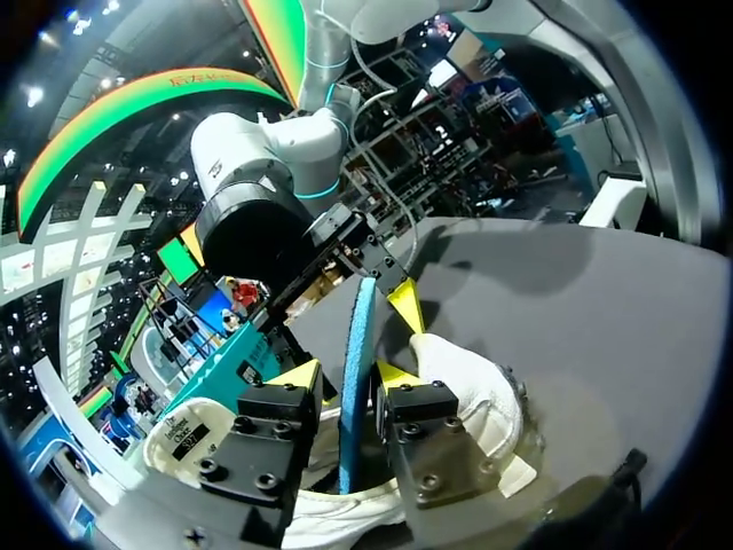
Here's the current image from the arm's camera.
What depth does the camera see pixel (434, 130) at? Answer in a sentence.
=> Pixel (434, 130) sits 216.5 cm from the camera.
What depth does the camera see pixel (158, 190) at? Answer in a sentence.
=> Pixel (158, 190) sits 433.9 cm from the camera.
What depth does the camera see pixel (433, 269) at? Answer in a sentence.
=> Pixel (433, 269) sits 46.6 cm from the camera.
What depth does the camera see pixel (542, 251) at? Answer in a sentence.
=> Pixel (542, 251) sits 25.4 cm from the camera.
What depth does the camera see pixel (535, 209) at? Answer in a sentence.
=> Pixel (535, 209) sits 172.7 cm from the camera.
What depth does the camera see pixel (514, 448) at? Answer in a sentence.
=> Pixel (514, 448) sits 8.7 cm from the camera.
